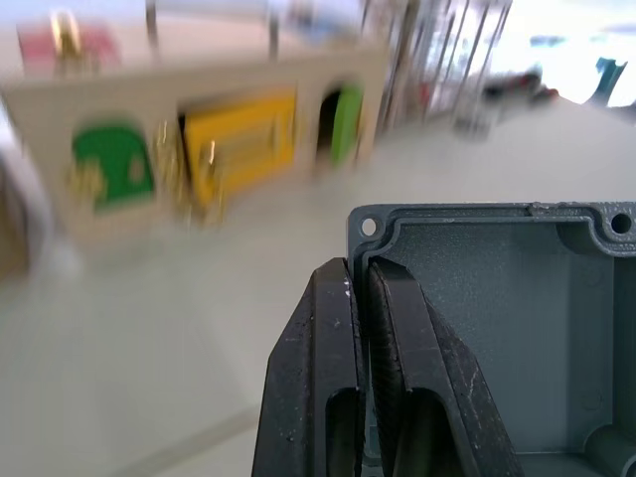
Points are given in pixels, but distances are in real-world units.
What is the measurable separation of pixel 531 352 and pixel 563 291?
0.063 feet

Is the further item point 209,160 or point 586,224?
point 209,160

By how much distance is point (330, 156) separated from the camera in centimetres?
38.5

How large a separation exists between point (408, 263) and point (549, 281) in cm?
4.0

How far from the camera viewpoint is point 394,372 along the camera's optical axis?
0.206ft

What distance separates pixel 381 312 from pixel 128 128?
9.94 inches

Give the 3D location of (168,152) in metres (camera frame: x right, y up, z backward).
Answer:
(-0.110, 0.062, -0.287)

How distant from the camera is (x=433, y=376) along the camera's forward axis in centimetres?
6.0

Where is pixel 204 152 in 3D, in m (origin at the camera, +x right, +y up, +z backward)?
(-0.088, 0.065, -0.300)

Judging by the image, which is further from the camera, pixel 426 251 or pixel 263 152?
pixel 263 152

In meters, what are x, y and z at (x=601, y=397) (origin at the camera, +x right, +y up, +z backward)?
(0.079, -0.045, -0.108)

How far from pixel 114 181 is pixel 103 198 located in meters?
0.016

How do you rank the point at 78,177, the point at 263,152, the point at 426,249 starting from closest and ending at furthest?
the point at 426,249, the point at 78,177, the point at 263,152

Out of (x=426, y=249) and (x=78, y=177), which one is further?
(x=78, y=177)

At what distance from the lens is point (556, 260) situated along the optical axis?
10.7 cm

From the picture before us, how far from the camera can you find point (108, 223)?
0.975ft

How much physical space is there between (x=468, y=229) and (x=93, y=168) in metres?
0.258

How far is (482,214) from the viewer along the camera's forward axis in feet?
0.301

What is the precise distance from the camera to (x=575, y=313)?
10.8 centimetres

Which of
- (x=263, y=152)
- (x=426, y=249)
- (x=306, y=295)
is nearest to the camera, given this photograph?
(x=306, y=295)

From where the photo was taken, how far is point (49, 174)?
25.3 cm

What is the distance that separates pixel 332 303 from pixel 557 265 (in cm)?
7.3

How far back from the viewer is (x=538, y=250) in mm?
107
